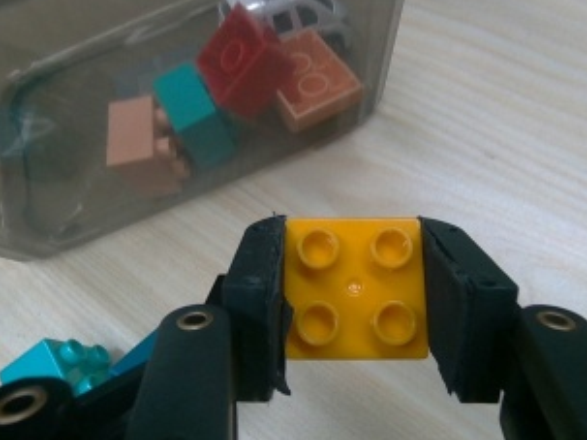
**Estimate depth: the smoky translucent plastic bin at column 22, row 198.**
150 mm.

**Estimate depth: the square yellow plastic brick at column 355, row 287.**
92 mm.

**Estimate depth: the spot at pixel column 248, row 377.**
75 mm.

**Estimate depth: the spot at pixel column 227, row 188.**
201 mm.

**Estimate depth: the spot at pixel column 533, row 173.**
181 mm.

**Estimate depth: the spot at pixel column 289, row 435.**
155 mm.

